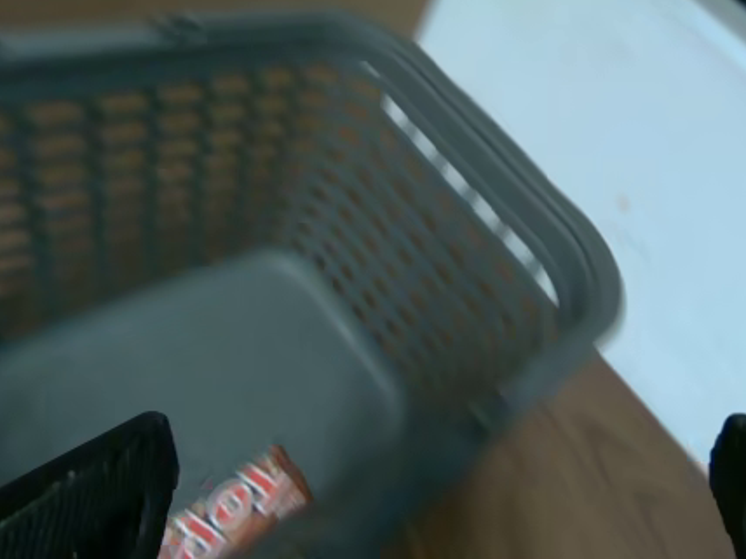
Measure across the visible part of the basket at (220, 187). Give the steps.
Real span ≈ 32.2 cm
Edge pixels: (249, 16), (249, 457)
Span in pixels = 457 - 16 = 441 px
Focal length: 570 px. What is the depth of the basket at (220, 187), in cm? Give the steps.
Distance from the camera = focal length × real span / span in pixels = 570 × 32.2 / 441 = 41.6 cm
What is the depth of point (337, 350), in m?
0.523
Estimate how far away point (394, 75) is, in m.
0.417
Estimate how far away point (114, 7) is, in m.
0.462
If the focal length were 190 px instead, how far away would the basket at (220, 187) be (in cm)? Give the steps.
Distance from the camera = focal length × real span / span in pixels = 190 × 32.2 / 441 = 13.9 cm
